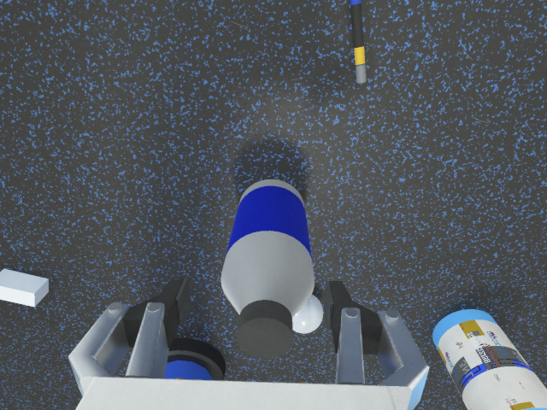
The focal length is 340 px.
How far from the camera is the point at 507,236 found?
31.7 cm

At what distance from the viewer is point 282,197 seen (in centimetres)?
26.5

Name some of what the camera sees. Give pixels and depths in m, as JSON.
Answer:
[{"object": "block", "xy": [22, 288], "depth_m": 0.332}, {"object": "bottle", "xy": [268, 267], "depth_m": 0.195}, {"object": "ball", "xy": [308, 316], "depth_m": 0.318}]

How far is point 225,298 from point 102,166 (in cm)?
17.8

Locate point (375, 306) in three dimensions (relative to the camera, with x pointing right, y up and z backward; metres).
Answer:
(0.109, -0.108, -0.358)

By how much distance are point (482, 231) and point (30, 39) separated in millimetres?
411

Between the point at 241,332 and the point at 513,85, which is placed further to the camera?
the point at 513,85

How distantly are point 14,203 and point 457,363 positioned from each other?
446mm

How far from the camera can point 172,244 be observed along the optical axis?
329 millimetres

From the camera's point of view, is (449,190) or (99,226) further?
(99,226)

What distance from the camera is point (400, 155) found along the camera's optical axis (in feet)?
0.93

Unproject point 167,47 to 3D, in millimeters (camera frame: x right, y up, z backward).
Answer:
(-79, 118, -250)

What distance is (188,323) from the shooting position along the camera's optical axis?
1.230ft

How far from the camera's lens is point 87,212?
0.31 m

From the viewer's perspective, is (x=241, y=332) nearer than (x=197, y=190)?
Yes

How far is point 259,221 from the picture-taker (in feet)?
0.75

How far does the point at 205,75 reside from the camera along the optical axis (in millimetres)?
258

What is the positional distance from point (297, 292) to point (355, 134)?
14.5 centimetres
